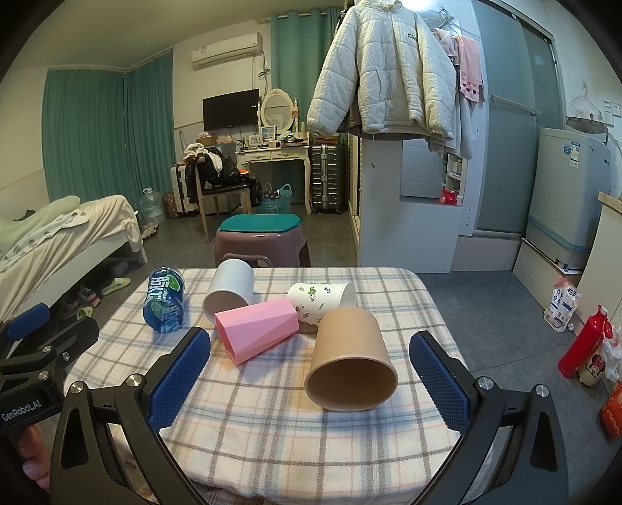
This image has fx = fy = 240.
**Question:** Please compute the straight-line distance between the teal cushion @ (x=260, y=223) and the brown paper cup @ (x=352, y=357). Answer in millimetres. Just the number.
**Answer:** 757

**Question:** Please compute the straight-line distance between the plaid tablecloth @ (x=271, y=420) and the pink faceted cup @ (x=256, y=330). Answer in millimetres. Just the number.
**Answer:** 106

**Question:** Please compute the straight-line distance between the blue drink can @ (x=164, y=299) and the white cup @ (x=229, y=289). Answer in millimetres. Just the number.
**Answer:** 102

**Question:** Please compute the straight-line distance between the surface at (x=443, y=113) and the leaf-patterned paper cup @ (x=321, y=299). Answer in millimetres. Just the number.
**Answer:** 922

